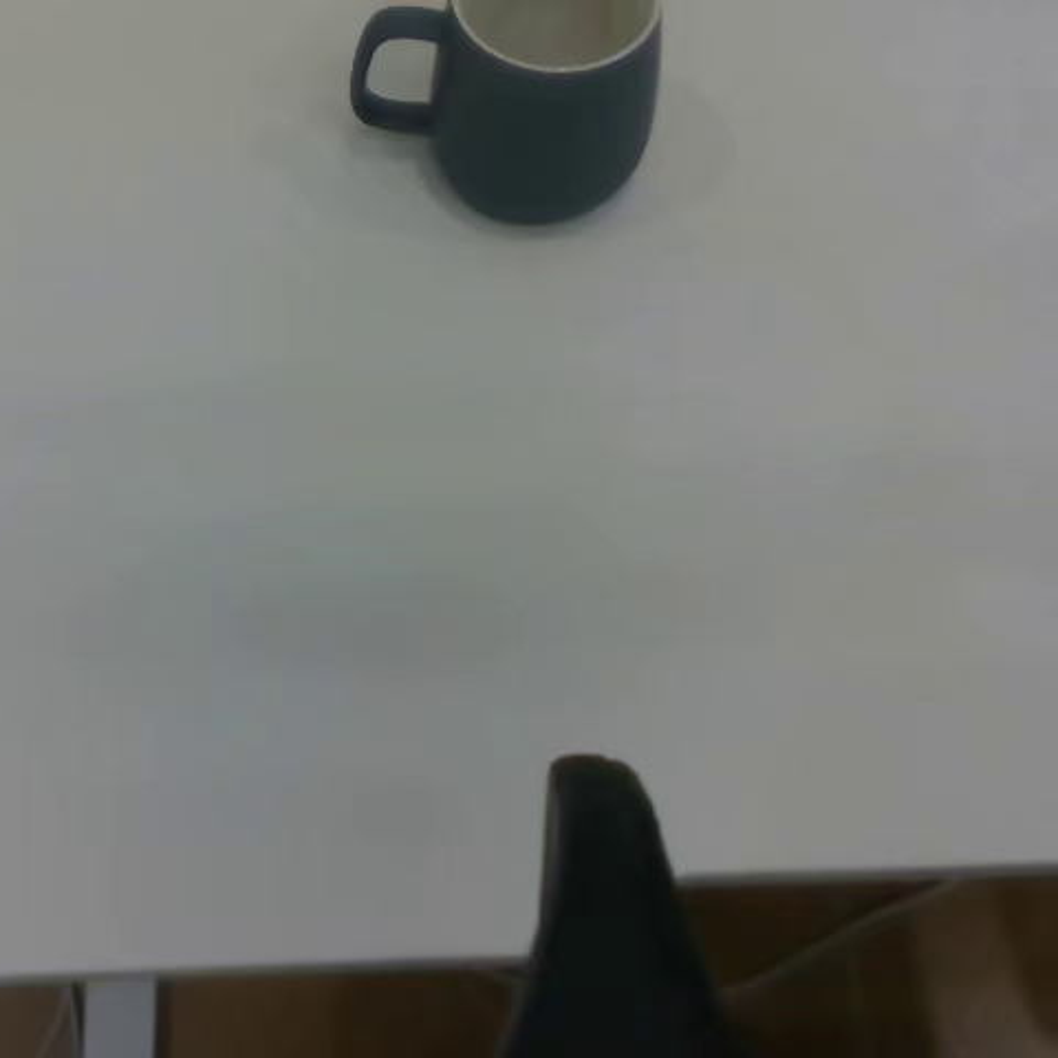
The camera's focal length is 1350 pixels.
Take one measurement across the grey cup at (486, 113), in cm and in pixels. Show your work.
Physical size: about 12.8 cm
Endpoints: (353, 113), (653, 113)
Size in the image = 653 - 353 = 300 px
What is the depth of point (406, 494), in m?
0.521
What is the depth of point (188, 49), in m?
0.624
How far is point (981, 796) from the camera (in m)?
0.467
